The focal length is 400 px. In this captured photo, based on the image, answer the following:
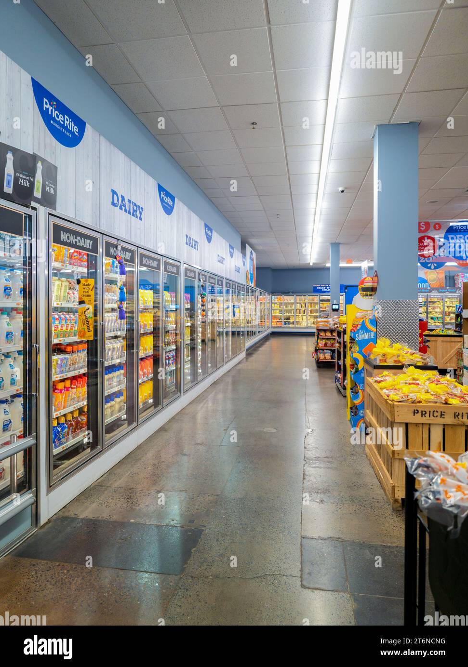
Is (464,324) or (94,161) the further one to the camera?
(464,324)

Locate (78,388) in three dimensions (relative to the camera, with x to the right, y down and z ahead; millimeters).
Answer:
(-1418, 504, 3630)

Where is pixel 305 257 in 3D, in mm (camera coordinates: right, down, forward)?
(3477, -3726, 19359)

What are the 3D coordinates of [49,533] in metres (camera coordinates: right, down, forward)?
(-1.32, 1.43, 2.84)

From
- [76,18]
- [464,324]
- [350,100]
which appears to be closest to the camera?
[76,18]

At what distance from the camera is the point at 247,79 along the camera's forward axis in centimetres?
432

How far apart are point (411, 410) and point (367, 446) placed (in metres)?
1.42

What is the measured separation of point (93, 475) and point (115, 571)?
140 centimetres

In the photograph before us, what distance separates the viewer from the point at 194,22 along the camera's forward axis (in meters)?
3.46

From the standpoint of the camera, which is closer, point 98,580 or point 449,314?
point 98,580

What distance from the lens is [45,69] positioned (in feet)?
10.6

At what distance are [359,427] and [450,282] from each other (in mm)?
23683

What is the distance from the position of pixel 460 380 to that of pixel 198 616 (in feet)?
21.3

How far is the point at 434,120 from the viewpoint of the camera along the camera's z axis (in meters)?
5.21

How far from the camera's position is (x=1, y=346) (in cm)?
262

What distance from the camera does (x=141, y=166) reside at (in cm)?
522

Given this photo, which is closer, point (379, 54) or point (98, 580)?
point (98, 580)

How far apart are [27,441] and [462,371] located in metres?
5.94

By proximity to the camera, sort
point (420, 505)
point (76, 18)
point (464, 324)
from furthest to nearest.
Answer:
point (464, 324), point (76, 18), point (420, 505)

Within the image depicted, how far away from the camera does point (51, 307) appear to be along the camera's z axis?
3.04 m

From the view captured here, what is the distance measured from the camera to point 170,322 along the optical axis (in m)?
5.97

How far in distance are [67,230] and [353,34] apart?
311 cm

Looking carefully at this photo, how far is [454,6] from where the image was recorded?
129 inches
